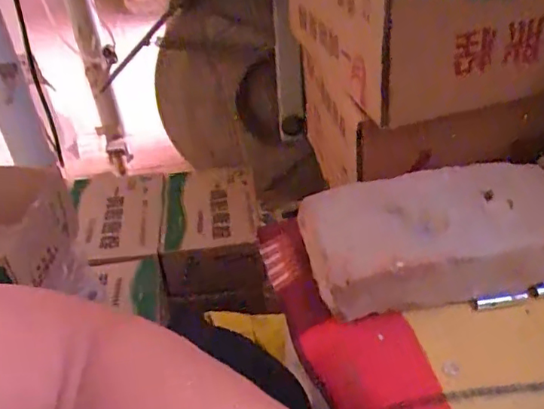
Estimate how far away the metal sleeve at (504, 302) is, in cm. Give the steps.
Opposite edges: (473, 305), (530, 297)
True size ≈ 4.6 cm
Apparent size = √((530 − 473)² + (305 − 297)²) = 58 px
Focal length ≈ 540 px
Depth = focal length × true size ÷ apparent size = 540 × 4.6 ÷ 58 = 42.8 cm
